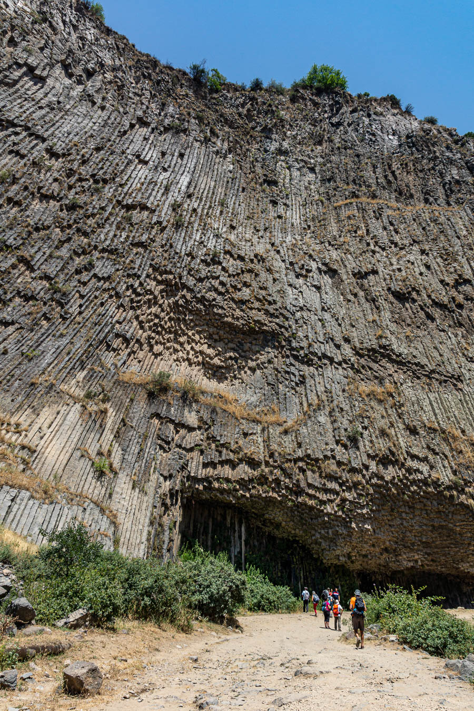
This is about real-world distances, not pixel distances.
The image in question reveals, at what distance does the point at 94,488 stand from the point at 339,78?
3438cm

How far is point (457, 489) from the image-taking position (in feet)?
53.3

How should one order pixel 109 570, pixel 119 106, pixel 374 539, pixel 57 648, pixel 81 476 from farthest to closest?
pixel 119 106, pixel 374 539, pixel 81 476, pixel 109 570, pixel 57 648

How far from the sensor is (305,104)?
29.3 m

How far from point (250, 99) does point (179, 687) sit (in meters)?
29.7

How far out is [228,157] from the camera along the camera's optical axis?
23000 mm

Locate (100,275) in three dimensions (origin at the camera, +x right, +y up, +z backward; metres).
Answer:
(-4.79, 2.81, -15.33)

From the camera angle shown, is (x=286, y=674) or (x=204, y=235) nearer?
(x=286, y=674)

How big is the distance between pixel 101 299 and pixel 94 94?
32.8 feet

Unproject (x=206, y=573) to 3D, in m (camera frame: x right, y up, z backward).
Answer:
(-0.78, -5.64, -11.27)

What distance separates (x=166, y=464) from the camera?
14031 mm

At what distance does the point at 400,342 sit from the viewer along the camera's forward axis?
1980 cm

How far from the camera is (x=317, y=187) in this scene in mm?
25266

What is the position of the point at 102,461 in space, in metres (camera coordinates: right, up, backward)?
(-3.88, -3.06, -12.55)

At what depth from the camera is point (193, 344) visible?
17.6 m

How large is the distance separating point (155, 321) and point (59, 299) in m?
3.79

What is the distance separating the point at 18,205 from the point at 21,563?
11.6 m

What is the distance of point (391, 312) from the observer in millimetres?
20828

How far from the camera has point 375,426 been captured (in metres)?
17.0

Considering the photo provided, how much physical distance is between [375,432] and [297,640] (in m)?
8.55

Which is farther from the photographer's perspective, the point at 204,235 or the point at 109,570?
the point at 204,235

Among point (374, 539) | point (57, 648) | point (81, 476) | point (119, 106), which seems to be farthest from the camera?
point (119, 106)

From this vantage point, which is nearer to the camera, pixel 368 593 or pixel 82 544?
pixel 82 544
